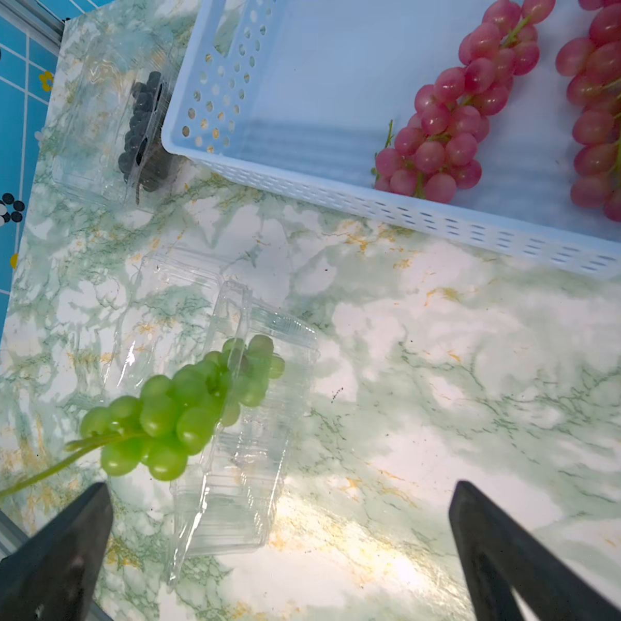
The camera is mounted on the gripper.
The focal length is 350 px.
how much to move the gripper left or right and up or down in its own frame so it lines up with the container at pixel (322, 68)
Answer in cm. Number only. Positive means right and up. (4.4, 12.7)
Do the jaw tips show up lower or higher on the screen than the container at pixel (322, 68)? lower
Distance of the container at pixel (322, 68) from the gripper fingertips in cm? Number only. 34.0
